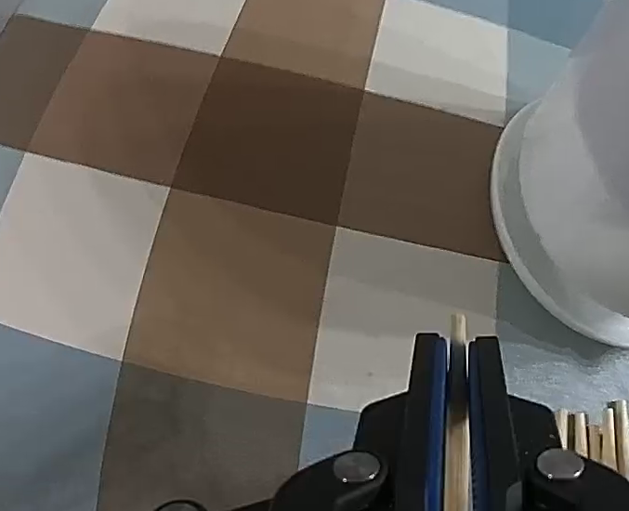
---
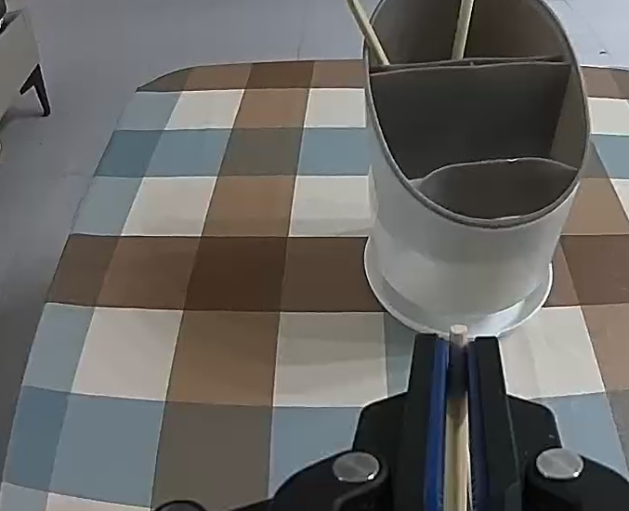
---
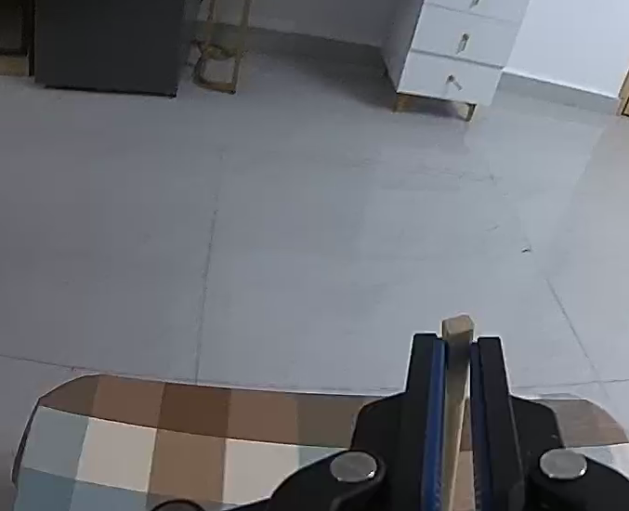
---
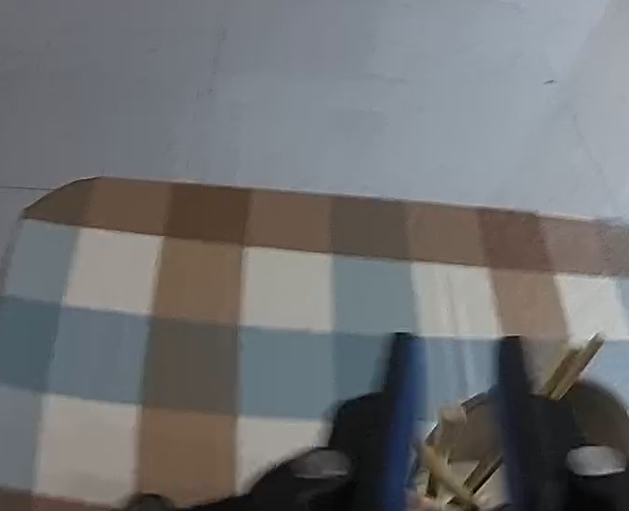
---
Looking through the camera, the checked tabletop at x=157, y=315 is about 0.37 m away.
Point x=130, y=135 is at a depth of 0.92 m.
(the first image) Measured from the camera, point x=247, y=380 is 0.18 m away.
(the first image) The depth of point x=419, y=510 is 0.07 m.
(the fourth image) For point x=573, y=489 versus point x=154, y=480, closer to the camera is point x=573, y=489.
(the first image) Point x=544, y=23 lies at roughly 0.26 m from the camera.
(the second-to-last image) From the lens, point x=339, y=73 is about 2.05 m away.
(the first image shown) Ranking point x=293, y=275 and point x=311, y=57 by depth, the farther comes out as point x=311, y=57.
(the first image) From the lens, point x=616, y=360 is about 0.20 m away.
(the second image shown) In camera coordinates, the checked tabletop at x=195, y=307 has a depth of 0.35 m.
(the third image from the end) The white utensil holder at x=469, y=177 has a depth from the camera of 0.26 m.
